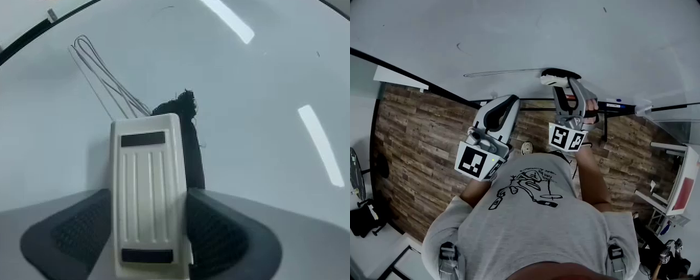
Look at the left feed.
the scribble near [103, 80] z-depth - 0.164 m.
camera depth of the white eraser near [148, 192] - 0.100 m.
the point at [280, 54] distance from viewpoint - 0.168 m.
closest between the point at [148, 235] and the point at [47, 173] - The point at [148, 235].
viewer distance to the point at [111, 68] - 0.170 m.
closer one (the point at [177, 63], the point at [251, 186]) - The point at [251, 186].
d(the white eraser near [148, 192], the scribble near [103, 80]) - 0.138 m.
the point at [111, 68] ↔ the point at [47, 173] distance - 0.142 m.
